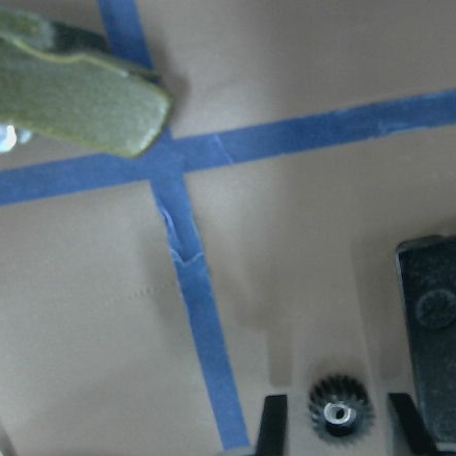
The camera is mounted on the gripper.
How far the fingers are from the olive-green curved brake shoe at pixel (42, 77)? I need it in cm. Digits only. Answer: 13
